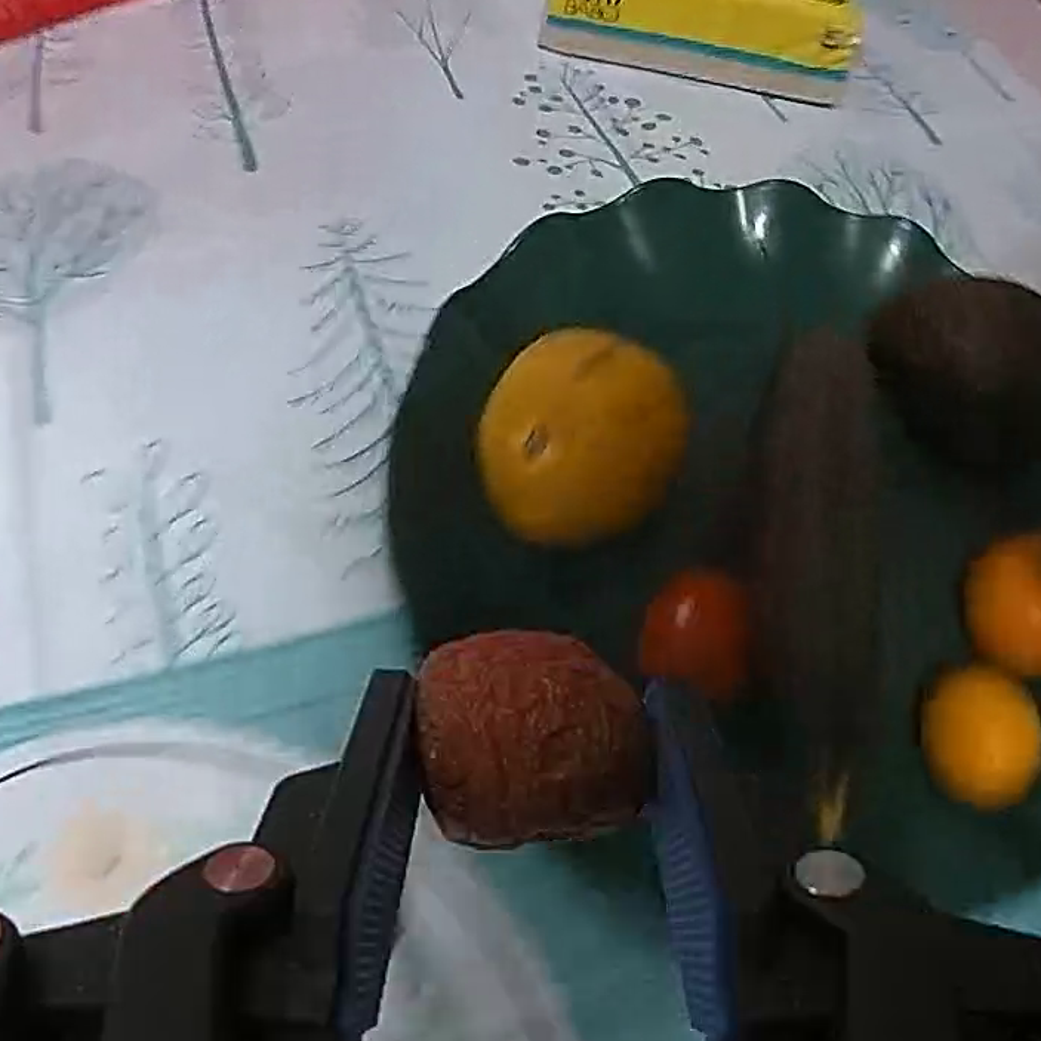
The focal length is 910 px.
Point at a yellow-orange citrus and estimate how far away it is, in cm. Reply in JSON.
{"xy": [579, 436], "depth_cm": 21.2}
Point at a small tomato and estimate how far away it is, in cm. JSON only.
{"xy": [696, 631], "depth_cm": 20.9}
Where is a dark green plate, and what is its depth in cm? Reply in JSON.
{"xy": [673, 239], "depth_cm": 28.6}
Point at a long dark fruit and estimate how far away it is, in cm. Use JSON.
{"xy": [812, 547], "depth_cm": 20.6}
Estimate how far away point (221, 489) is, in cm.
24.9
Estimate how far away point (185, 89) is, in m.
0.338
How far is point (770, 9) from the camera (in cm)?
33.1
